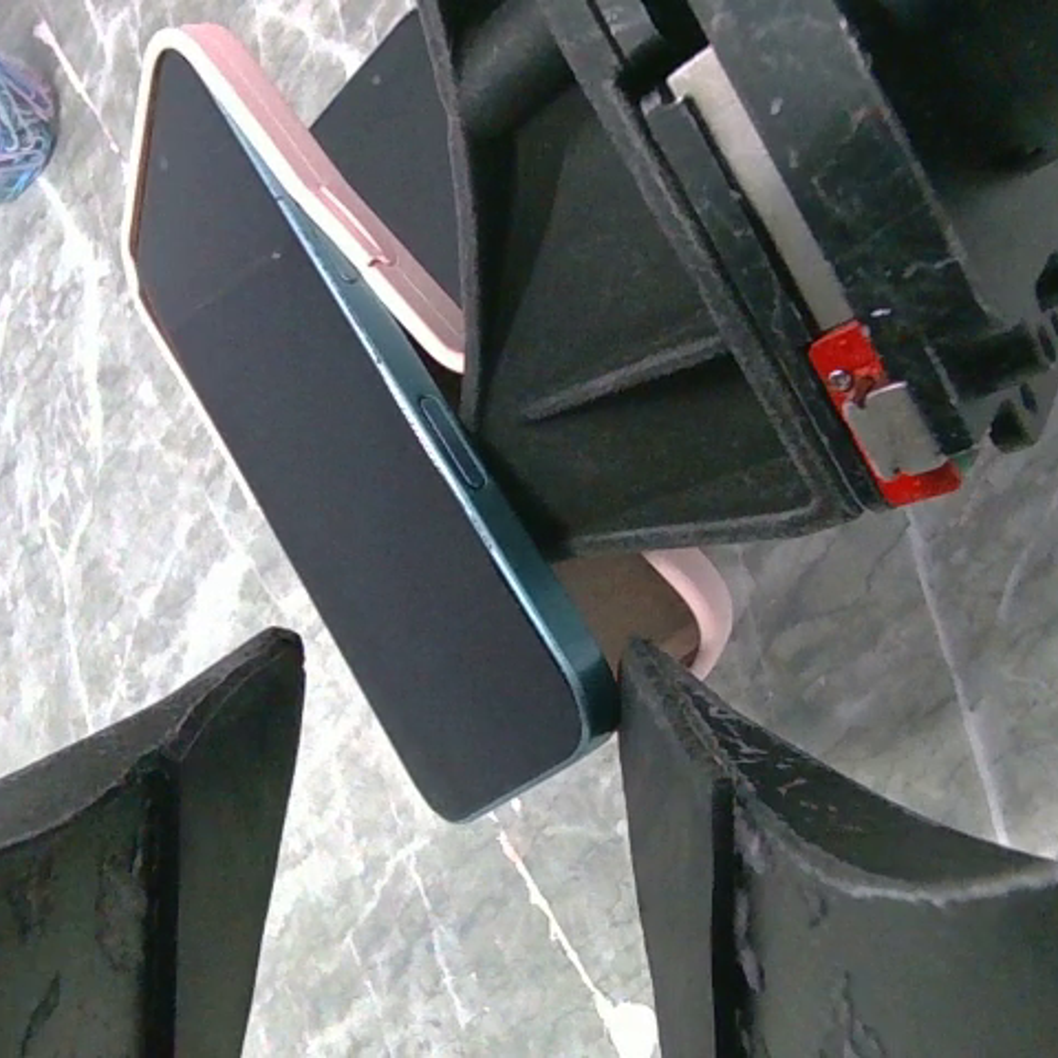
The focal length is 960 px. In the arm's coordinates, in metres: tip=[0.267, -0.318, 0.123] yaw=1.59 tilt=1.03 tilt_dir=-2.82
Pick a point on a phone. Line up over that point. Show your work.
Phone: at (256, 274)
Where the gripper would land: (473, 645)
Error right in the picture: about -0.042 m
Error up in the picture: about 0.066 m
Picture right, in the arm's axes = (cos(yaw), sin(yaw)) = (cos(1.59), sin(1.59)) = (-0.019, 1.000)
Picture up, in the arm's axes = (-sin(yaw), cos(yaw)) = (-1.000, -0.019)
Move = error right * picture right + error up * picture up = -0.042 * (-0.019, 1.000) + 0.066 * (-1.000, -0.019) = (-0.065, -0.043) m
New position = tip + move = (0.267, -0.318) + (-0.065, -0.043) = (0.202, -0.361) m
Length of the move = sqrt((-0.065)^2 + (-0.043)^2) = 0.078 m
Lined up to begin with (within 0.02 m)? 0.078 >= 0.02, so no
